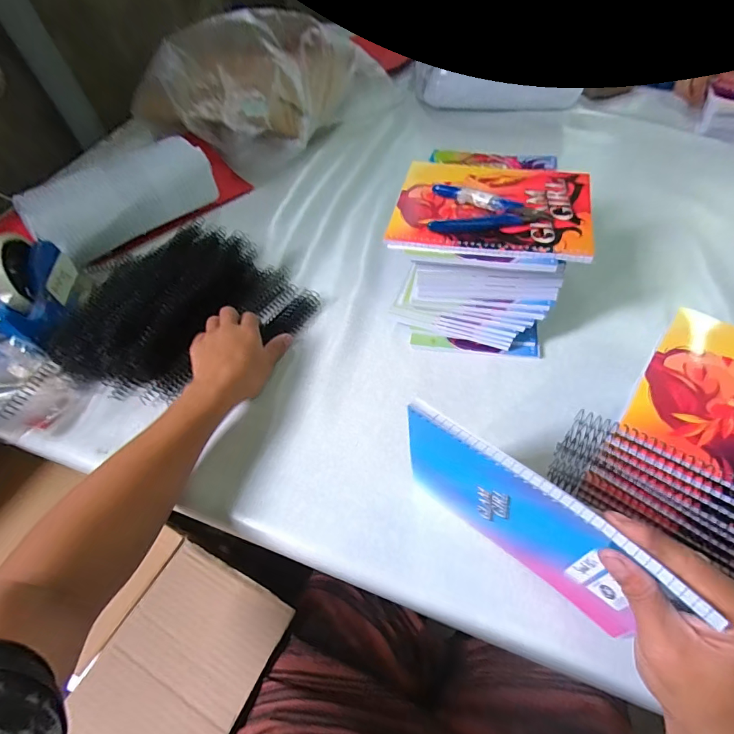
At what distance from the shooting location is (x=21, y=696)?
0.644 feet

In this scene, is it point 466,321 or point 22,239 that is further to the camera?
point 22,239

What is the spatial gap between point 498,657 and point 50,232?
30.25 inches

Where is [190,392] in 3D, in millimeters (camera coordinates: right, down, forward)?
(-167, 27, 395)

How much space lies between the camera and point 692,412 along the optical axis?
29.3 centimetres

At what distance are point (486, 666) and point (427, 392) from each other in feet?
0.997

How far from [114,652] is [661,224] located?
889 millimetres

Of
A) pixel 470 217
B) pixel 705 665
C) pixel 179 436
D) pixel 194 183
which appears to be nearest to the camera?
pixel 705 665

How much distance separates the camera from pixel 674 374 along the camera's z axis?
316mm

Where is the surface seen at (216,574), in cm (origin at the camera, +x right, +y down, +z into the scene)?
(-17.7, 24.6, 46.8)

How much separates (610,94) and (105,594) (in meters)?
1.093

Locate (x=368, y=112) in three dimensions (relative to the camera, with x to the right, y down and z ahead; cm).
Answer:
(0.6, -48.0, 84.1)

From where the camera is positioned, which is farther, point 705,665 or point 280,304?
point 280,304

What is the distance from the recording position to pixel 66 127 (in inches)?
36.01

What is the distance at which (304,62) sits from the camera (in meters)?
0.788

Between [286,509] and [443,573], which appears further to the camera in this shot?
[286,509]

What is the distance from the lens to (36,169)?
86.9 cm

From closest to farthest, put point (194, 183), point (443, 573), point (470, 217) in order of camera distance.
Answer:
point (443, 573)
point (470, 217)
point (194, 183)

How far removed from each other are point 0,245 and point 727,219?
0.942 m

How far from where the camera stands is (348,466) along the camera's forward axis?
1.331ft

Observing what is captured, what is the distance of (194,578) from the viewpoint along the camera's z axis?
47.0 cm

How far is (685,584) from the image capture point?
0.618 feet

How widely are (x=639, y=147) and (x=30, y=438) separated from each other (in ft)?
3.217
